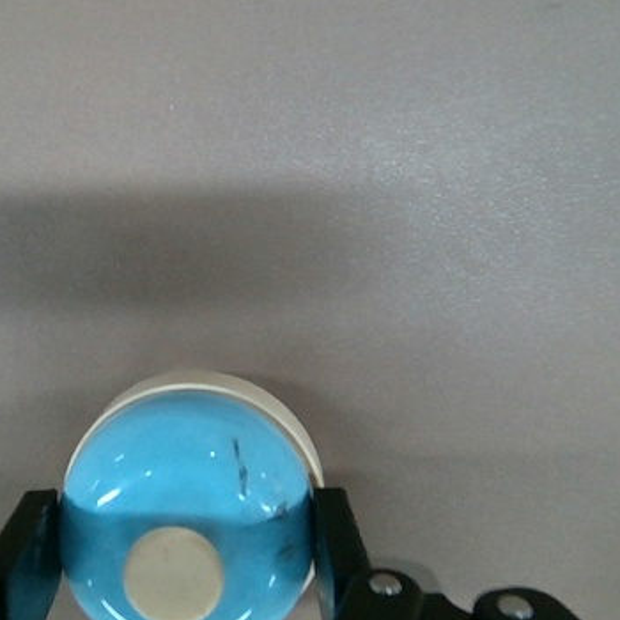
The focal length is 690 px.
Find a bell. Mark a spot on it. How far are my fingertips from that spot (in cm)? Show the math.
Where the fingertips would meet: at (184, 519), depth ≈ 16.4 cm
Bell: at (185, 532), depth ≈ 13.4 cm
Ahead = object depth - fingertip depth = 13.4 - 16.4 = -3.0 cm
Right of the fingertips ≈ 0.2 cm
Down from the fingertips ≈ -0.8 cm
Total distance = √(ahead² + right² + down²) = √((-3.0)² + 0.2² + (-0.8)²) = 3.1 cm
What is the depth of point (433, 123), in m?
0.161
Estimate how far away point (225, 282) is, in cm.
16.6
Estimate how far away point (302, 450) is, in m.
0.157
